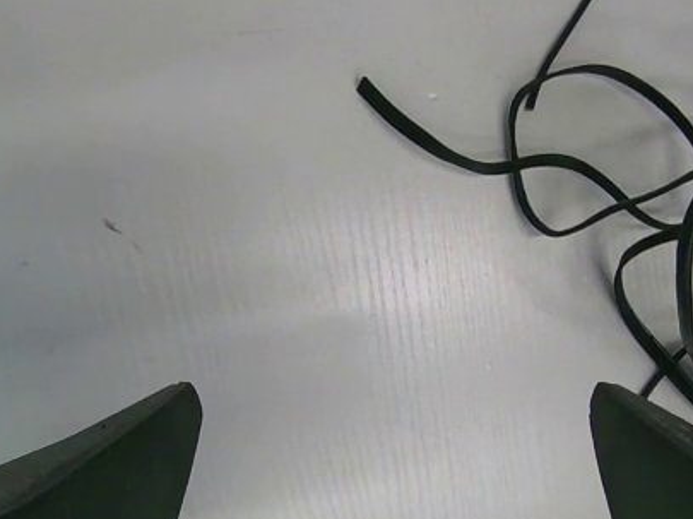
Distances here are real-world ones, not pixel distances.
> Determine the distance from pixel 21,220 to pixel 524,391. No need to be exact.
The straight-line distance between pixel 21,220 and pixel 524,391 is 209 mm.
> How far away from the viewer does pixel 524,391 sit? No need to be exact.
From the look of it, pixel 524,391 is 284 mm from the camera.
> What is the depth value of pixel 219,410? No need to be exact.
The scene depth at pixel 219,410 is 263 mm.
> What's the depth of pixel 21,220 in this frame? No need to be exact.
The scene depth at pixel 21,220 is 253 mm.
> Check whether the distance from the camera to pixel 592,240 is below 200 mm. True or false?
False
